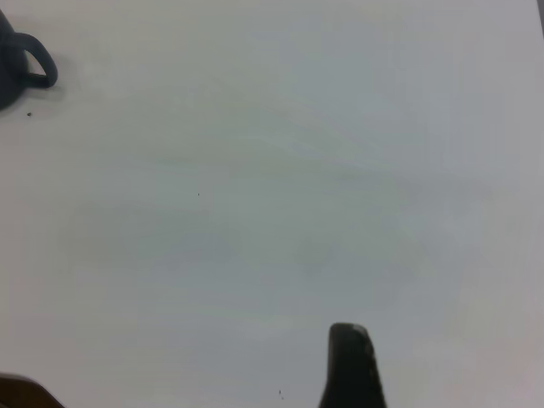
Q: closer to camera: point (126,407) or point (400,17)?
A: Should be point (126,407).
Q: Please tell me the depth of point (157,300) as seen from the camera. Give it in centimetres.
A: Estimated at 47.3 centimetres.
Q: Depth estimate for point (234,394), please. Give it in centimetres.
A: About 44.1 centimetres from the camera.
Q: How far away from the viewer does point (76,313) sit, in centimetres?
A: The camera is 46.4 centimetres from point (76,313).
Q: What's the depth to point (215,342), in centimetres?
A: Around 46.0 centimetres.
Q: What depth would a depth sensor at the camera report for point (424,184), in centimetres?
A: Point (424,184) sits about 54.1 centimetres away.
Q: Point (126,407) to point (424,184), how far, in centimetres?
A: About 31.9 centimetres.
